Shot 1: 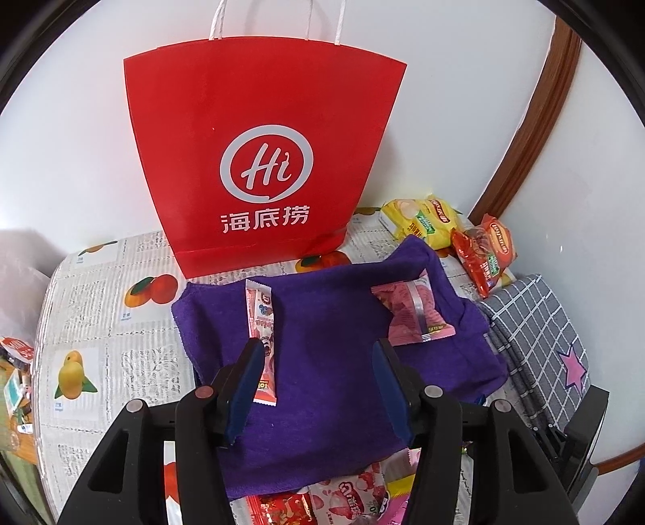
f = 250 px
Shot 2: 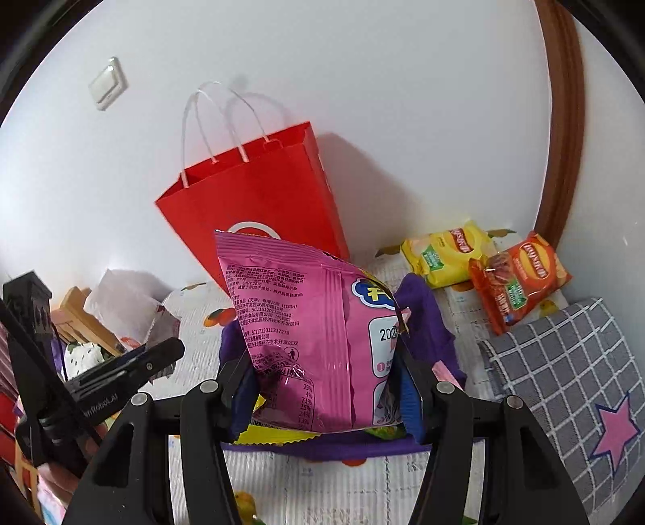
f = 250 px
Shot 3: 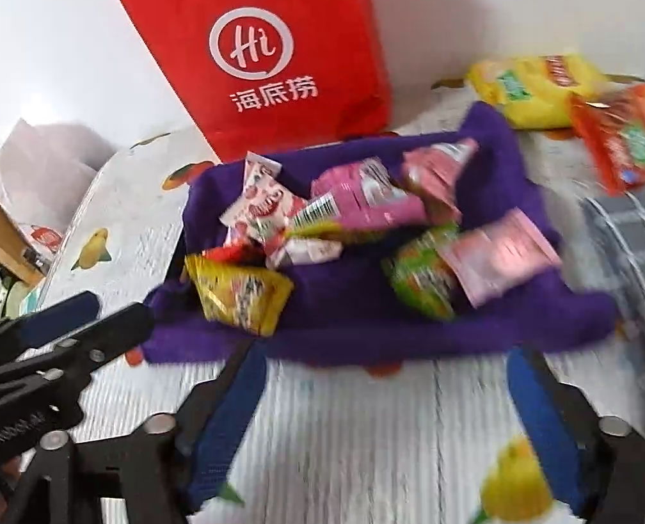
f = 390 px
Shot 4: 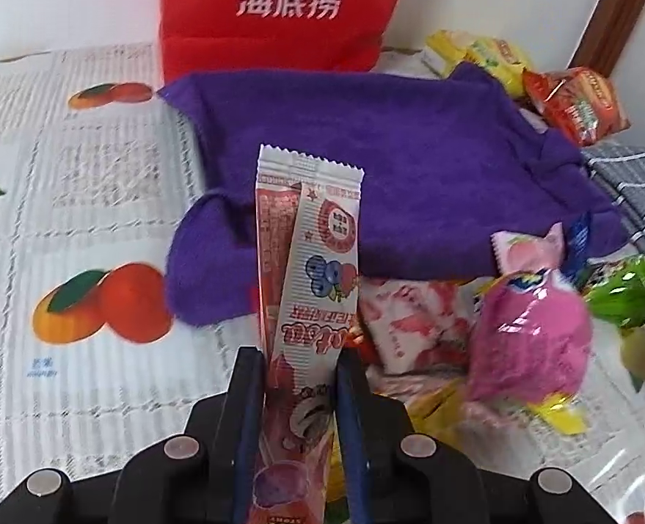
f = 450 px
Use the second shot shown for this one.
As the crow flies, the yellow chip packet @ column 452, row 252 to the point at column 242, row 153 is 14.3in.
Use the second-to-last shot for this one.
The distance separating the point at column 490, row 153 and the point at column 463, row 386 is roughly 8.7in.
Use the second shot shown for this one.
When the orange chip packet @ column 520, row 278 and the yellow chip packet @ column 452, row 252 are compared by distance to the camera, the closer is the orange chip packet.
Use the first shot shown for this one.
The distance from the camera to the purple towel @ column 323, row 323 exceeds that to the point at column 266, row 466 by 4.2in.
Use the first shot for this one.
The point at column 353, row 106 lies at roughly 6.7in from the camera.
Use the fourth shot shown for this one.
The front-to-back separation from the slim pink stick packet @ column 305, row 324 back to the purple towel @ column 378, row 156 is 10.1in.
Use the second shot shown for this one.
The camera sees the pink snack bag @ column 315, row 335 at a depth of 3.8in.
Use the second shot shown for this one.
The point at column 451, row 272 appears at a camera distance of 14.2in.
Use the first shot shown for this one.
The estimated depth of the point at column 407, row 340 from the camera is 10.9in.
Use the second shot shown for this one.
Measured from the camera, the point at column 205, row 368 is 15.1in away.
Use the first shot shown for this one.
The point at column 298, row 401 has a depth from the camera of 8.8in.
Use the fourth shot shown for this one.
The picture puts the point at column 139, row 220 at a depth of 10.7in.
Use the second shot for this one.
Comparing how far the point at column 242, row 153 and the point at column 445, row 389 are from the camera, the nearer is the point at column 445, row 389.
